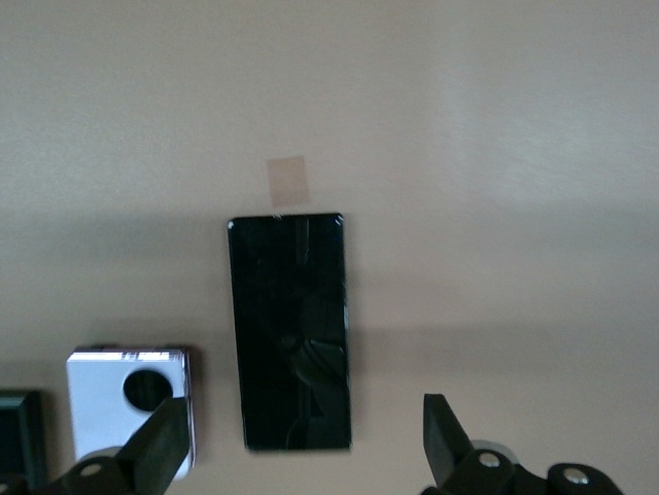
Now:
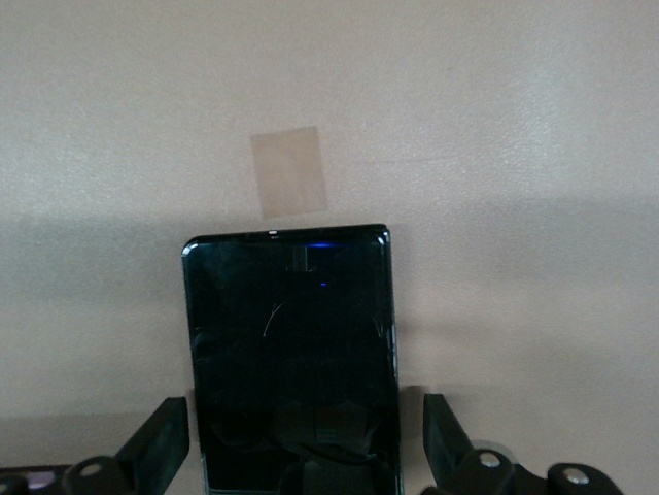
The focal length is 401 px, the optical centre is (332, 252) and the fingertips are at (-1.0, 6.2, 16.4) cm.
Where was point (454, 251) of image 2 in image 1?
[383, 229]
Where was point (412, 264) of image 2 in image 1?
[358, 237]
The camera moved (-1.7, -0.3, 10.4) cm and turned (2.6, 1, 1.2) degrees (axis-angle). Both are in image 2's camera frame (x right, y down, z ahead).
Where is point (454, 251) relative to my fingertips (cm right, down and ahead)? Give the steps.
Match in image 1: (383, 229)
Lens distortion: small
Without the rotation = (383, 229) rotated by (-2.6, -1, -1.2) degrees = (376, 246)
Disparity in x = 376 - 454 = -78 px
Pixels from centre = 376 - 332 = 44 px
Depth = (focal length · move right - pixels from centre · move ahead) / disparity = (401 · (-1.7) - 44 · 10.4) / (-78) = (-681.7 - 457.6) / (-78) = -1139.3 / (-78) = 14.6 cm
Right of the camera = (x - centre x) · depth / focal length = (454 - 332) · 14.6 / 401 = 4.4 cm
Down from the camera = (y - centre y) · depth / focal length = (251 - 252) · 14.6 / 401 = 0.0 cm
Offset = (right, down, depth) - fingertips = (4.4, 0.0, 14.6) - (-1.0, 6.2, 16.4) = (5.4, -6.2, -1.8) cm
Is that point where the fingertips would close? no
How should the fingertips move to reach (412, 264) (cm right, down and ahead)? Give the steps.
Match in image 1: (358, 237)
Lens distortion: small
Without the rotation = (358, 237) rotated by (-2.6, -1, -1.2) degrees = (351, 255)
Disparity in x = 351 - 412 = -61 px
Pixels from centre = 351 - 332 = 19 px
Depth = (focal length · move right - pixels from centre · move ahead) / disparity = (401 · (-1.7) - 19 · 10.4) / (-61) = (-681.7 - 197.6) / (-61) = -879.3 / (-61) = 14.4 cm
Right of the camera = (x - centre x) · depth / focal length = (412 - 332) · 14.4 / 401 = 2.9 cm
Down from the camera = (y - centre y) · depth / focal length = (264 - 252) · 14.4 / 401 = 0.4 cm
Offset = (right, down, depth) - fingertips = (2.9, 0.4, 14.4) - (-1.0, 6.2, 16.4) = (3.9, -5.8, -2.0) cm
Is that point where the fingertips would close? no
